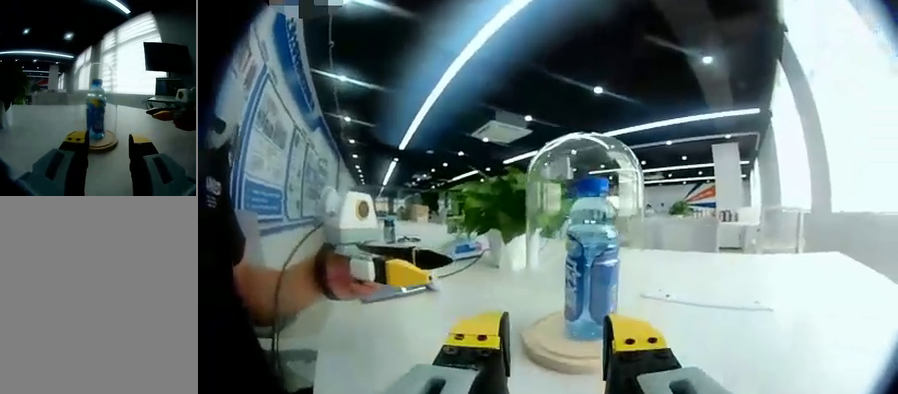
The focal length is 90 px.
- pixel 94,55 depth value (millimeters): 2838
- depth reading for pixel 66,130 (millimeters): 382
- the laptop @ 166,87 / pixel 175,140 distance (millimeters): 805
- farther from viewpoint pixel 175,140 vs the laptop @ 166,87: laptop @ 166,87
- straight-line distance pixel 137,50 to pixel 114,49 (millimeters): 755
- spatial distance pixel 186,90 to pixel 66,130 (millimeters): 523
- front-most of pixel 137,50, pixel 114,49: pixel 137,50
